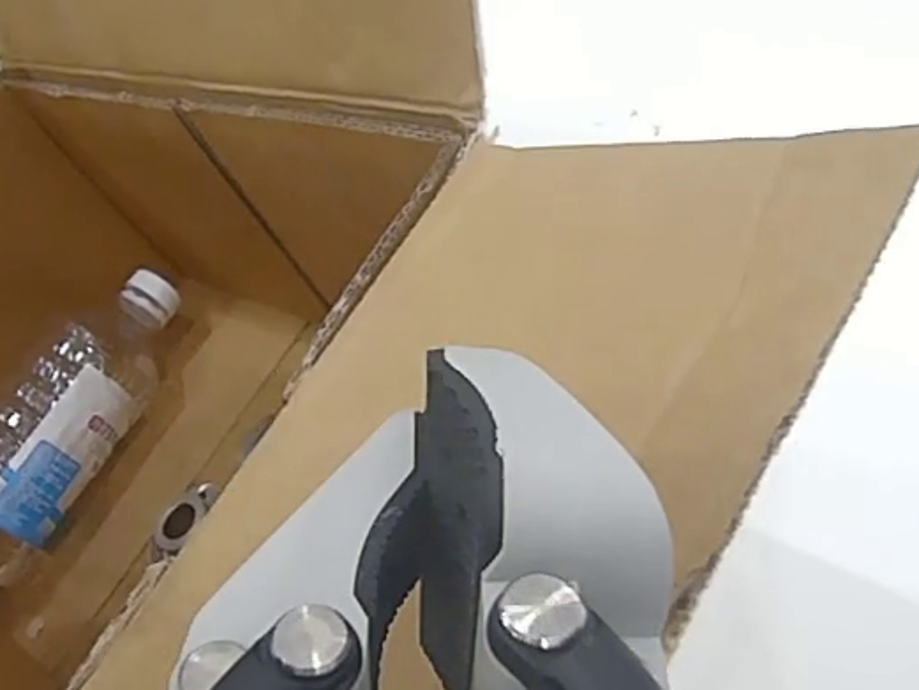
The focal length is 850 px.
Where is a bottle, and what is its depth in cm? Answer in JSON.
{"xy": [82, 394], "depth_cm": 43.4}
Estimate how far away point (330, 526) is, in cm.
10.5
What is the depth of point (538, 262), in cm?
17.8
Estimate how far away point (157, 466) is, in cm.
45.9
